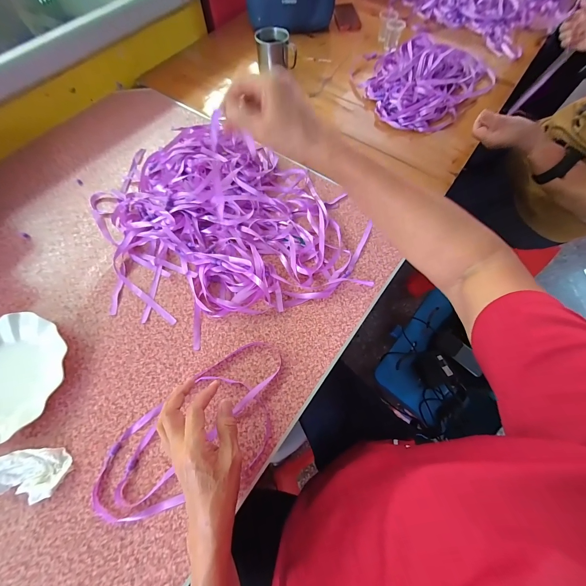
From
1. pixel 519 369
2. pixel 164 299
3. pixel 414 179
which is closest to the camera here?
pixel 519 369

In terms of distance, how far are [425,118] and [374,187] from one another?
47.6 centimetres

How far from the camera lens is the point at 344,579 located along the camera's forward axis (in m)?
0.221

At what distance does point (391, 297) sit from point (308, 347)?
2.970 feet

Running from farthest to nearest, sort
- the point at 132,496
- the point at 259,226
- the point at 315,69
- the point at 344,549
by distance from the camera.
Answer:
the point at 315,69, the point at 259,226, the point at 132,496, the point at 344,549

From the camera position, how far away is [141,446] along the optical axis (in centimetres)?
36.8

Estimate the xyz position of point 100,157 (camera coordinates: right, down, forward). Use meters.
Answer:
(-0.427, -0.300, 0.595)

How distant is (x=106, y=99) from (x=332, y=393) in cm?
88.3

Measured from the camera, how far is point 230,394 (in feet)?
1.297

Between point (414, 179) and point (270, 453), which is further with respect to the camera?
point (414, 179)

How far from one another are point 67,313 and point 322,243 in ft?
1.464

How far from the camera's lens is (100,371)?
41.2cm

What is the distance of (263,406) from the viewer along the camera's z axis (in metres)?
0.388

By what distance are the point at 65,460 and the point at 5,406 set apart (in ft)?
0.411

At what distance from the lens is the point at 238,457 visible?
29.9cm

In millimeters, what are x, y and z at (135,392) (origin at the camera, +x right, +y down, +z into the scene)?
(-234, 148, 398)

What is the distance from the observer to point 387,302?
1.216 m

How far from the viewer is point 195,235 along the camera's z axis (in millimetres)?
493

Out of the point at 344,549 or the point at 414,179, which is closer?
the point at 344,549

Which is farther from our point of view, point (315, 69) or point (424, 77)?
point (315, 69)

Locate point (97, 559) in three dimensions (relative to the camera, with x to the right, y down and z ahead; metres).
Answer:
(-0.234, 0.320, 0.322)

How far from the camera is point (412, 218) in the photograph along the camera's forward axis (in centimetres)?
29.9

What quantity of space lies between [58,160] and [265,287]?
56.1 cm
